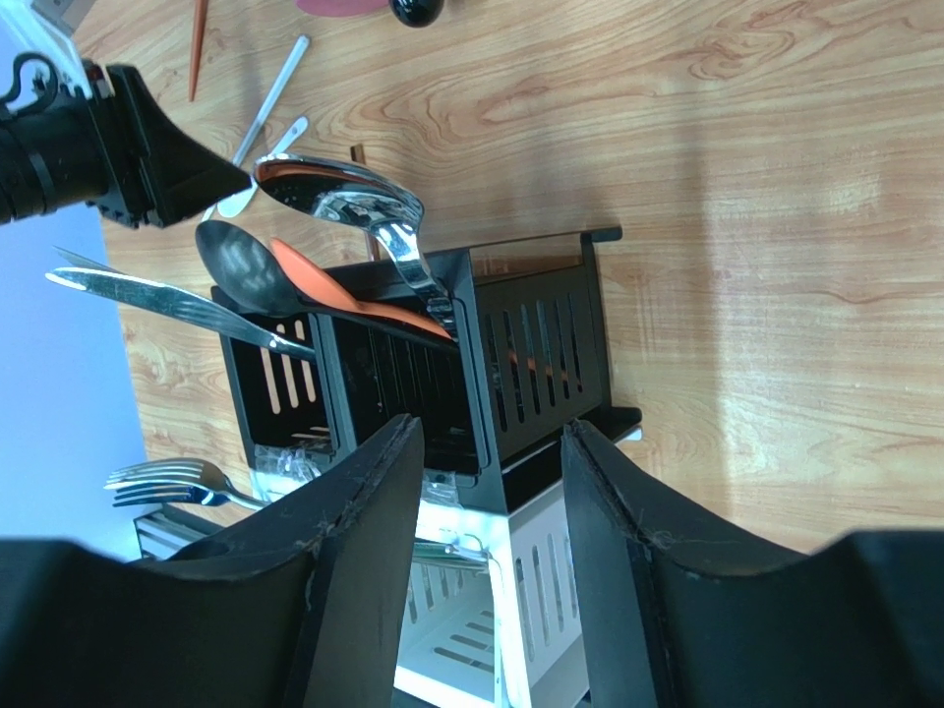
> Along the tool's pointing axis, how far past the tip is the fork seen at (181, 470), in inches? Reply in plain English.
The remaining forward travel before the fingers are even with the fork seen at (181, 470) is 3.3 inches.
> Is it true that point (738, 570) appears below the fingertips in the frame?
Yes.
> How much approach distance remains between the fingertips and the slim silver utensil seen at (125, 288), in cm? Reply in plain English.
The axial distance from the jaws to the slim silver utensil seen at (125, 288) is 14.5 centimeters.
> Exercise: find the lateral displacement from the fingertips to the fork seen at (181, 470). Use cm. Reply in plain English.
Lining my fingers up with the fork seen at (181, 470) takes a sideways move of 16.5 centimeters left.
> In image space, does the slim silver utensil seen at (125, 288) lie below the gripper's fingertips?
No.
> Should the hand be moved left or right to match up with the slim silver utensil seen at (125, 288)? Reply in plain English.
To line up with the slim silver utensil seen at (125, 288), the gripper must shift left.
